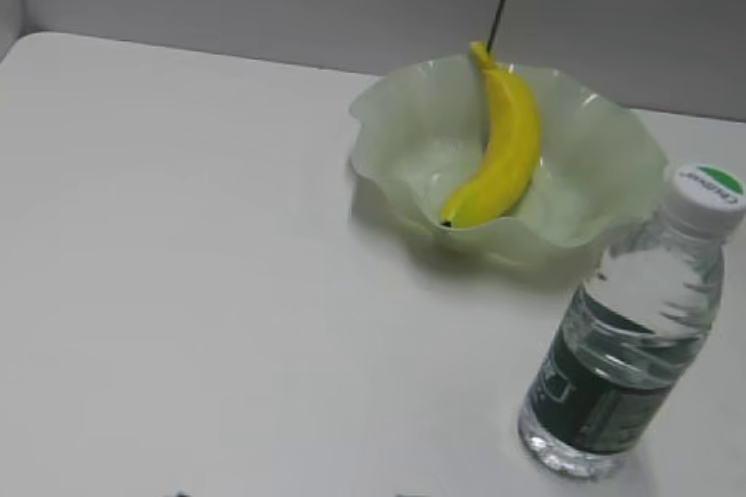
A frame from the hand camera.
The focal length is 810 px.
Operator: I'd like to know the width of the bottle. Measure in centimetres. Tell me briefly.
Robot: The bottle: about 5.8 cm.
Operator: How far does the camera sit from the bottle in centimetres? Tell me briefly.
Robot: Estimated at 36.6 cm.
